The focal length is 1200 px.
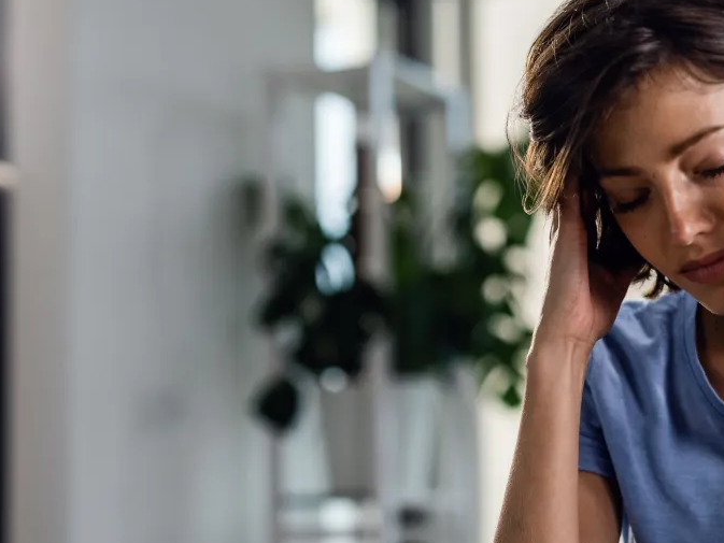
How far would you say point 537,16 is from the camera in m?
3.91

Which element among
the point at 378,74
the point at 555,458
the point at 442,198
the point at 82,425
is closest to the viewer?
the point at 555,458

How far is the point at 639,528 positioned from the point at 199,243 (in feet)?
5.81

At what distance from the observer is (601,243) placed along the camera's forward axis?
116 centimetres

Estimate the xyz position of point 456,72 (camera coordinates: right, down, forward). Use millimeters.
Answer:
(316, -664, 3990)

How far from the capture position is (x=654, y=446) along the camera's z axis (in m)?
1.10

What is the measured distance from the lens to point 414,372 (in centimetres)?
276

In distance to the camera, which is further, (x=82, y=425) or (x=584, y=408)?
(x=82, y=425)

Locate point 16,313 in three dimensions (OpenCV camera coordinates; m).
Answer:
(-0.67, 0.08, 2.36)

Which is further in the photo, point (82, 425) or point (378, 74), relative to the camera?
point (378, 74)

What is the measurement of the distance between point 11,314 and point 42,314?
86mm

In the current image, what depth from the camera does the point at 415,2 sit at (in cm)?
400

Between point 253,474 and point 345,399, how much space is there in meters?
0.31

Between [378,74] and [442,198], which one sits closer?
[378,74]

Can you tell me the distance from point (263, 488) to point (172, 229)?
70cm

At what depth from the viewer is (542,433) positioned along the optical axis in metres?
1.06

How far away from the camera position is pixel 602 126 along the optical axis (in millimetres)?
985

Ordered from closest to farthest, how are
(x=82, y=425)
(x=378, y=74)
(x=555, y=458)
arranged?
(x=555, y=458)
(x=82, y=425)
(x=378, y=74)

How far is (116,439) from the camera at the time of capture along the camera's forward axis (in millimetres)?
2431

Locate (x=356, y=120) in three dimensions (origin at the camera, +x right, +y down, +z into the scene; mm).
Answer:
(-15, -436, 3481)

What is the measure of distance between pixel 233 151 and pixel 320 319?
495 millimetres

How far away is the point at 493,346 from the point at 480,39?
1.50m

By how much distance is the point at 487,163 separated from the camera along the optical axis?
302cm
